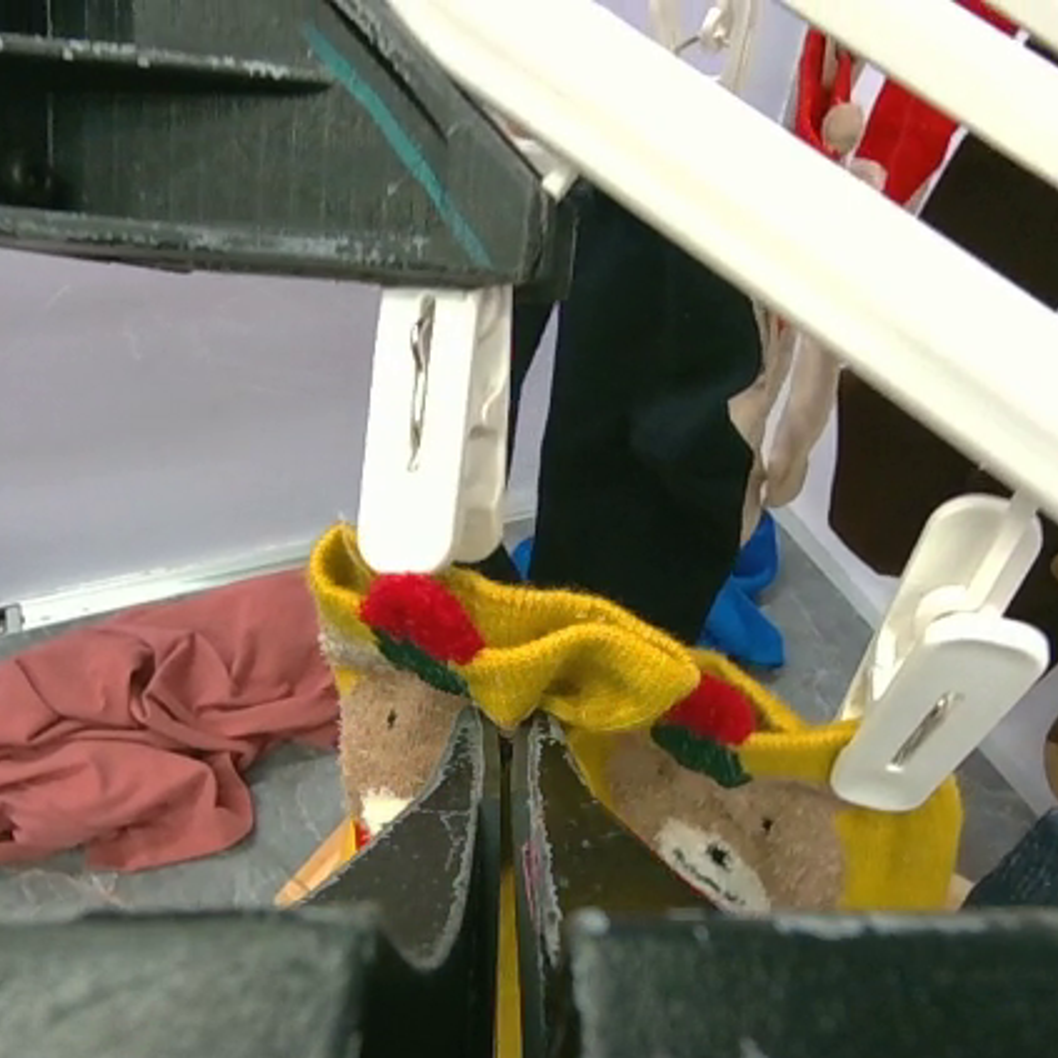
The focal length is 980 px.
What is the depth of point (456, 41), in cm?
12.6
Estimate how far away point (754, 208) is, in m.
0.12
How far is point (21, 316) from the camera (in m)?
0.63
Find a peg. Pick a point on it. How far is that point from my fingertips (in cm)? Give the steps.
Where the fingertips would meet: at (513, 739), depth ≈ 14.9 cm
Peg: at (433, 426), depth ≈ 13.6 cm
Ahead = object depth − fingertip depth = 13.6 − 14.9 = -1.3 cm
Right of the fingertips ≈ -1.1 cm
Down from the fingertips ≈ -4.5 cm
Straight-line distance = √(ahead² + right² + down²) = √((-1.3)² + (-1.1)² + (-4.5)²) = 4.8 cm
